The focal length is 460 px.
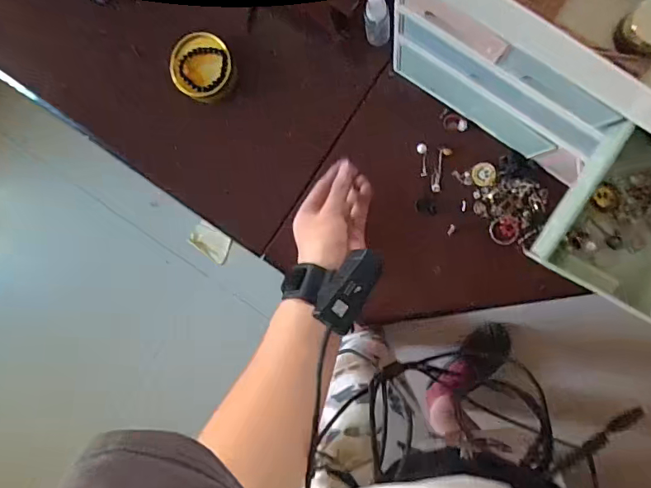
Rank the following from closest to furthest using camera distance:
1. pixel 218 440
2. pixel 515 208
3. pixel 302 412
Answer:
pixel 218 440 < pixel 302 412 < pixel 515 208

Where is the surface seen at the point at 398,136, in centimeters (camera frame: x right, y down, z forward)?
(9.5, -14.0, 60.3)

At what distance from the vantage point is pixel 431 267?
611 millimetres

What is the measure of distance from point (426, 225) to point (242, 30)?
34.5 cm

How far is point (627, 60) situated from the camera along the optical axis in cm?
32.2

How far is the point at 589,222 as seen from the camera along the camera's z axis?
39.5cm

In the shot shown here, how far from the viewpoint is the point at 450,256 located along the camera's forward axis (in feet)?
2.000

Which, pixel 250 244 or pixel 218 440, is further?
pixel 250 244

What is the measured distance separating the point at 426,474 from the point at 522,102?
0.361 m

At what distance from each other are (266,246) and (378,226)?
0.159 metres

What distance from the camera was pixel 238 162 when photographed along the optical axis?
2.071ft

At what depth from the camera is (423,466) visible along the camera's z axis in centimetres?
43.7

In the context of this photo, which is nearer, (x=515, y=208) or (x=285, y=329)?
(x=285, y=329)

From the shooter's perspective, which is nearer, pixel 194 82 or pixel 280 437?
pixel 280 437

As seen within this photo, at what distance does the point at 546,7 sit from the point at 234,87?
1.308 ft

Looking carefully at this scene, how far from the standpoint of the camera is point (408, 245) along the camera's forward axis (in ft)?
2.007

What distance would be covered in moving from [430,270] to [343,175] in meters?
0.215

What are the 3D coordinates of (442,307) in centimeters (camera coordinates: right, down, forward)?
(15.4, 8.4, 60.8)

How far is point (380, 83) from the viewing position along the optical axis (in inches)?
23.73

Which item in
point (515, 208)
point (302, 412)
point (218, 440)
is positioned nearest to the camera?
point (218, 440)

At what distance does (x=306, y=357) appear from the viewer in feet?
1.277

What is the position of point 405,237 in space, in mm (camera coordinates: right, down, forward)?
(106, -9, 612)

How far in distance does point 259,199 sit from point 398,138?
205mm
